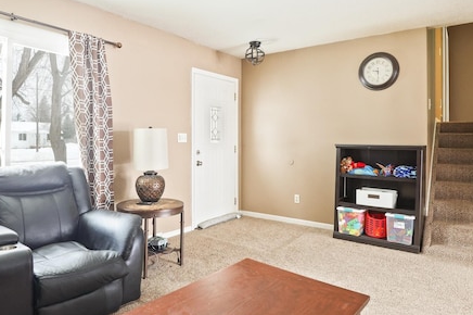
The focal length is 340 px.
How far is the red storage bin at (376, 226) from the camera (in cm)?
383.4
